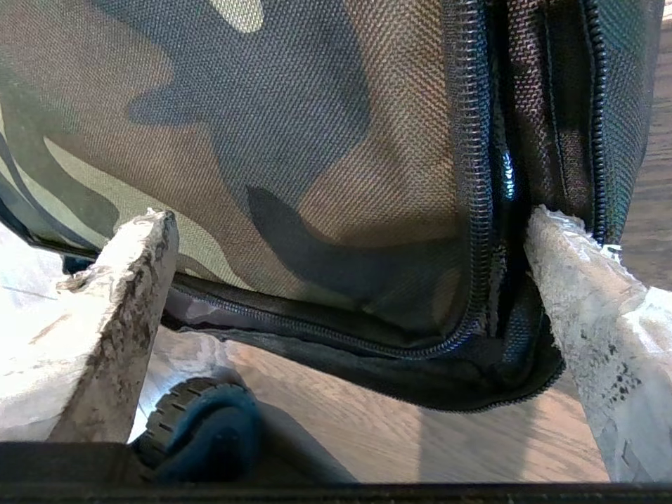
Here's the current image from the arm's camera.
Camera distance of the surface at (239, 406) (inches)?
21.5 inches
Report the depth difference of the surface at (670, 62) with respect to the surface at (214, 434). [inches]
-12.1 inches
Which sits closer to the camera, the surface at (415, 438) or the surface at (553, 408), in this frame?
the surface at (553, 408)
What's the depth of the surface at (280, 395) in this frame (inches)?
20.9 inches
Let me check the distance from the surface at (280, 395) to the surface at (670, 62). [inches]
18.3 inches
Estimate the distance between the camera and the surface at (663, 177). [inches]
8.6 inches
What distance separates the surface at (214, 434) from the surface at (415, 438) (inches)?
9.1 inches
